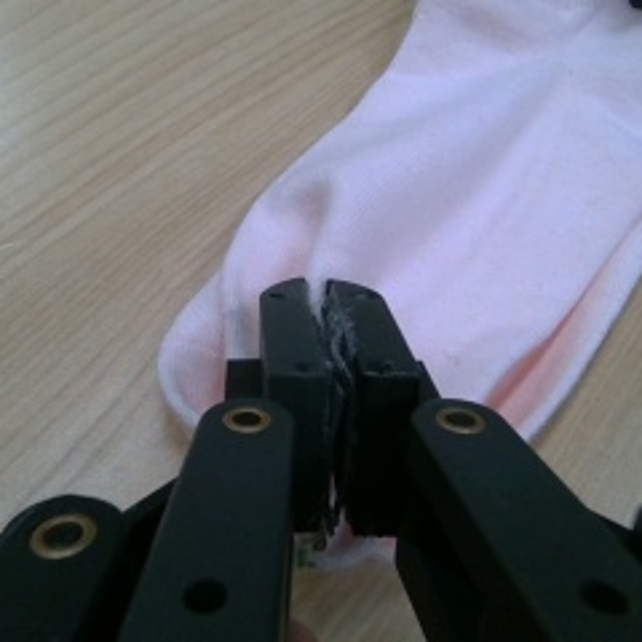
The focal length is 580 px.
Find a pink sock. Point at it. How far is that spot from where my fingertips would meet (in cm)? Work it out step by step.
Where the fingertips would meet: at (309, 359), depth ≈ 11.4 cm
Pink sock: at (485, 193), depth ≈ 12.9 cm
Forward = object depth - fingertip depth = 12.9 - 11.4 = 1.5 cm
Right of the fingertips ≈ 4.1 cm
Down from the fingertips ≈ -3.6 cm
Total distance = √(forward² + right² + down²) = √(1.5² + 4.1² + (-3.6)²) = 5.7 cm
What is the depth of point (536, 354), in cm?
10.7
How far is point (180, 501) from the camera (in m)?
0.059
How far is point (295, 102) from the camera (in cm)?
15.6
